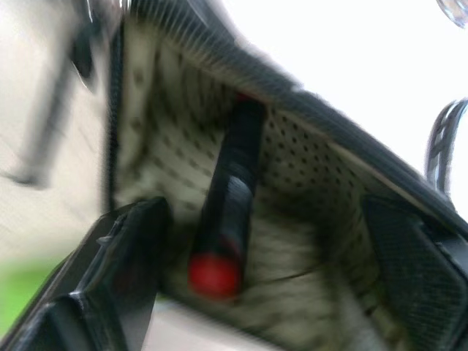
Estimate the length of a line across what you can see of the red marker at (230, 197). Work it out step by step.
True span ≈ 1.6 cm
Edges: (208, 194), (252, 201)
Span in pixels = √((252 − 208)² + (201 − 194)²) = 45 px
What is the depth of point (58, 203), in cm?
11.5
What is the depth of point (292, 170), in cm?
14.1
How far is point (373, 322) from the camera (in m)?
0.083
